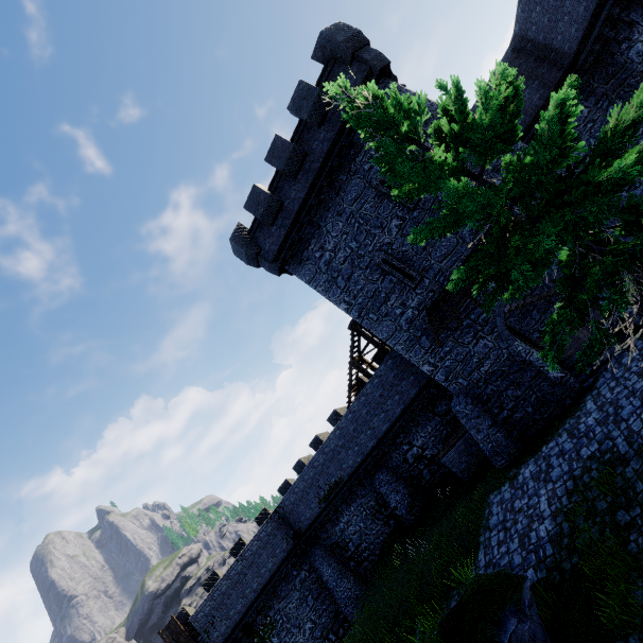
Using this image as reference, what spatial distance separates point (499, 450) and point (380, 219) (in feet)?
36.8

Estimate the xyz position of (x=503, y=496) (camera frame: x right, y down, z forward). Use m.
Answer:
(6.58, 6.28, 12.44)

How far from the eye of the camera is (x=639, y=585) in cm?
626

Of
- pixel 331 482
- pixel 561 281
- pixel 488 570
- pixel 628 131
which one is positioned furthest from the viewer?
pixel 331 482

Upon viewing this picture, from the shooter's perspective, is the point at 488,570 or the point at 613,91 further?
the point at 613,91

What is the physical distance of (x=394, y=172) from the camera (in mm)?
7289

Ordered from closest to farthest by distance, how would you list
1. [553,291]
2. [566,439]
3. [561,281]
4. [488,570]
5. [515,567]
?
[561,281] → [515,567] → [488,570] → [566,439] → [553,291]

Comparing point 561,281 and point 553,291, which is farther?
point 553,291

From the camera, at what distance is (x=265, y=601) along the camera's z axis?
76.9ft

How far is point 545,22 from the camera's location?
12.3 metres

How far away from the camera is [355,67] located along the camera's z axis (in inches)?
572

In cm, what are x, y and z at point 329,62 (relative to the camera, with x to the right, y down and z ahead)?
(37, -1170, 1505)

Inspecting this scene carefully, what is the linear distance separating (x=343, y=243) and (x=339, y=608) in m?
24.2

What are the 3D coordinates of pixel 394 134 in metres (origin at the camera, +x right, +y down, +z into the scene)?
(1.49, -3.83, 6.86)

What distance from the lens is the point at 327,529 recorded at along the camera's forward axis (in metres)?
24.1

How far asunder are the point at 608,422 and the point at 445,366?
20.0 ft

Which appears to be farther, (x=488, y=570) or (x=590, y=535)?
(x=488, y=570)

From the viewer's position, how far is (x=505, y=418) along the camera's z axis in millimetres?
14433

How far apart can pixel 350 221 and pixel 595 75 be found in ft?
37.3

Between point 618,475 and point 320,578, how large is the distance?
71.9 ft

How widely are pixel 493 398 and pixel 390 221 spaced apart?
29.4 ft

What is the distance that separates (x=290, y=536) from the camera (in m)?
24.7

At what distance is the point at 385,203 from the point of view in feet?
50.6
